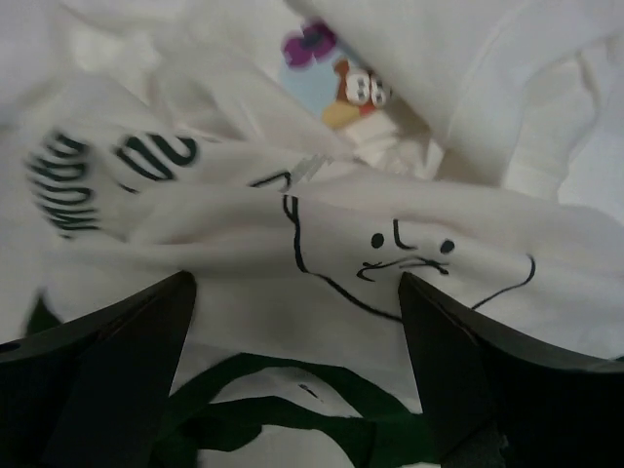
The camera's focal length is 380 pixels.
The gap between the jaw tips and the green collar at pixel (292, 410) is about 135 millimeters.
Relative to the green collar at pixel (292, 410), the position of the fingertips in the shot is higher.
